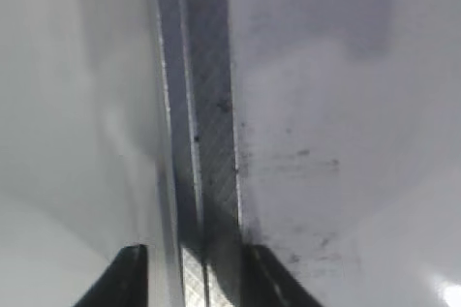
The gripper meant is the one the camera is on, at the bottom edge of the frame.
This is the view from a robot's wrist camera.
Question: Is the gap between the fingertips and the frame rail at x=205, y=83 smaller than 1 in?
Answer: No

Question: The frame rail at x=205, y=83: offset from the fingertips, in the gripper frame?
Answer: Right 0.1 in, up 2.1 in and forward 0.3 in

